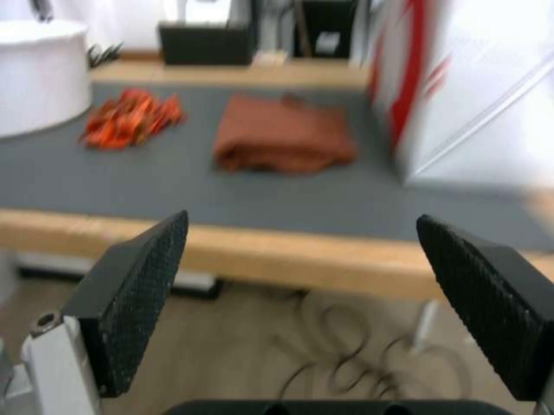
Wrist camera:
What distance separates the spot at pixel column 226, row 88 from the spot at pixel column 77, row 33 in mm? ~248 millimetres
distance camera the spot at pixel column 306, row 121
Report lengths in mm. ~365 millimetres
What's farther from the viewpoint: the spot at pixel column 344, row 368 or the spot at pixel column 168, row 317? the spot at pixel column 168, row 317
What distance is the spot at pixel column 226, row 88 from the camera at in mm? ~574 millimetres
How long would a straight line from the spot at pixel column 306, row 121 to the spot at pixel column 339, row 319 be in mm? ~915 millimetres
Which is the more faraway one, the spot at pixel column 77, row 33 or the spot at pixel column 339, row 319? the spot at pixel column 339, row 319
